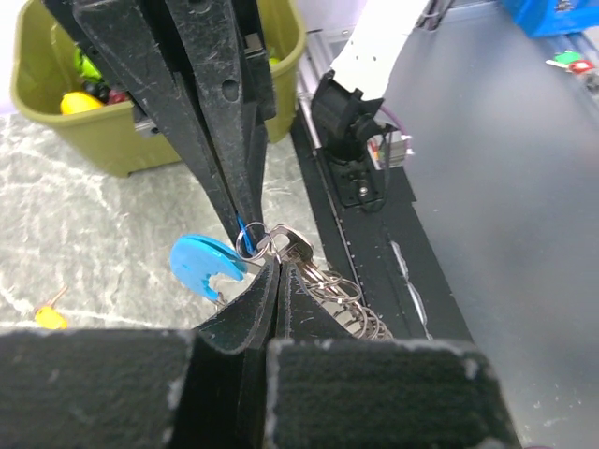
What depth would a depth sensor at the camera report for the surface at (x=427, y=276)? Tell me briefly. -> Roughly 20.0 in.
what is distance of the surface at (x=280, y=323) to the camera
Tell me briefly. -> 3.4 in or so.
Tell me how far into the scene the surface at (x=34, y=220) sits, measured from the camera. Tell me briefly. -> 22.2 in or so.
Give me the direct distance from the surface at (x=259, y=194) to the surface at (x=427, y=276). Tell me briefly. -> 15.1 in or so.
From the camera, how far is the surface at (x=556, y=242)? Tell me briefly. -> Roughly 20.7 in from the viewpoint.
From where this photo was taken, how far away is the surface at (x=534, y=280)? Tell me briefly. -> Roughly 19.9 in from the viewpoint.
